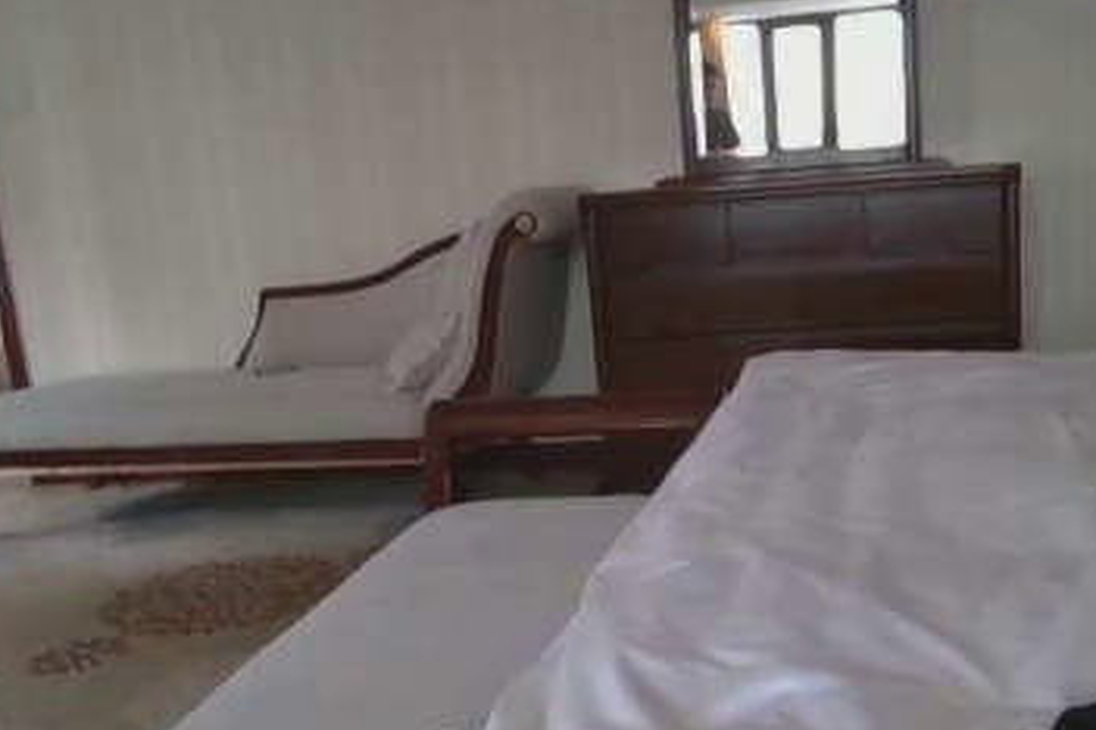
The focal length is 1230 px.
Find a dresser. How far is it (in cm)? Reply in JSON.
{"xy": [710, 272], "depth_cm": 330.6}
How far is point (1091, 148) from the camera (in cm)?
353.1
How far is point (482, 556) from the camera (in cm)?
160.1
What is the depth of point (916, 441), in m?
1.279
